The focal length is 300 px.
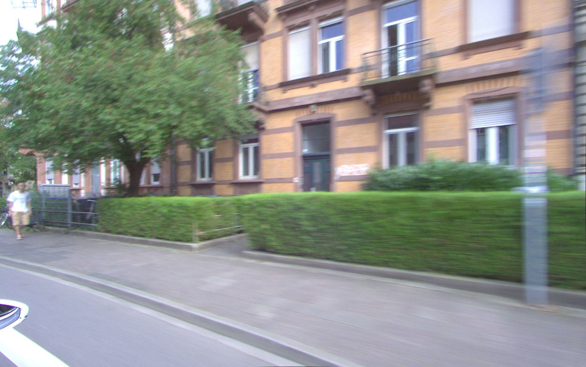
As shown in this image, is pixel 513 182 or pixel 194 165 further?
pixel 194 165

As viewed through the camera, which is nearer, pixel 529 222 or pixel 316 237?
pixel 529 222

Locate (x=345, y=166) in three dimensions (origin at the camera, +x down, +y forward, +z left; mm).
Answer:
(-782, 10717, -1875)

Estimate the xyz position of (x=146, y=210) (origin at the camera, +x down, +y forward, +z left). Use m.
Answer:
(0.54, 7.99, 3.93)

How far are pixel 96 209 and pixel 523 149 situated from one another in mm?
12660

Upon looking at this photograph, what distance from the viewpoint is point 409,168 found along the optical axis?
9.19 m

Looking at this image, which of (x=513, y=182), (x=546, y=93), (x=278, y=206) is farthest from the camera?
(x=513, y=182)

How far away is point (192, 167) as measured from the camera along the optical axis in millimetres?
14222

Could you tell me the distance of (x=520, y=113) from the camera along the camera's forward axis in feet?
27.4

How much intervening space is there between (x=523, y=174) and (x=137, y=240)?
10358 mm

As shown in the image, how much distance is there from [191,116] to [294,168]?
4933 millimetres

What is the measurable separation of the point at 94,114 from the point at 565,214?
904cm

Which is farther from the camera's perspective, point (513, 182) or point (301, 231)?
point (513, 182)

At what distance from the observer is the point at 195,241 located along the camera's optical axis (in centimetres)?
708

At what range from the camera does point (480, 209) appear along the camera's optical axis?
398 cm

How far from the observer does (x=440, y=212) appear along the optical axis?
167 inches

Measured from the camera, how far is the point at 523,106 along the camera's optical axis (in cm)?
833

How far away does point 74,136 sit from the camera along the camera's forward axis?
8188mm

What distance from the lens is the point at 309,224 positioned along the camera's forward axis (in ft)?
17.5

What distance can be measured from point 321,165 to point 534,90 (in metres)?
7.99

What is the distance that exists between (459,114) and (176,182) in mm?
12241

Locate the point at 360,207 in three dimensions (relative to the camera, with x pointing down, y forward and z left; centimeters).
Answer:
(28, 480, -108)

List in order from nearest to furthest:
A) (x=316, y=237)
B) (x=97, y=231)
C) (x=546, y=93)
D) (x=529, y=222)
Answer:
(x=546, y=93), (x=529, y=222), (x=316, y=237), (x=97, y=231)
